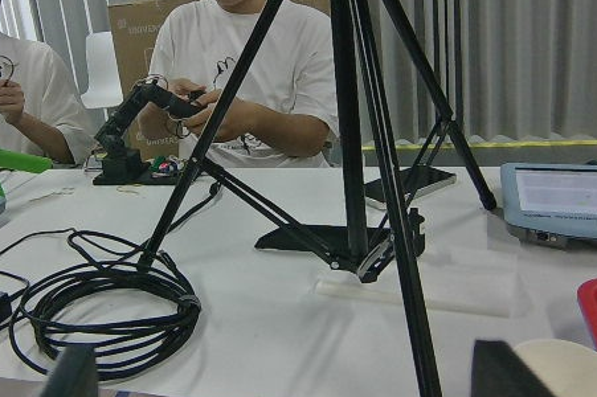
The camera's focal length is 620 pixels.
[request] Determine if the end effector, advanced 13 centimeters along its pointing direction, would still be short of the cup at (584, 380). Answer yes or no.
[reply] yes
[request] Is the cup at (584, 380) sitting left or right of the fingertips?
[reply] right
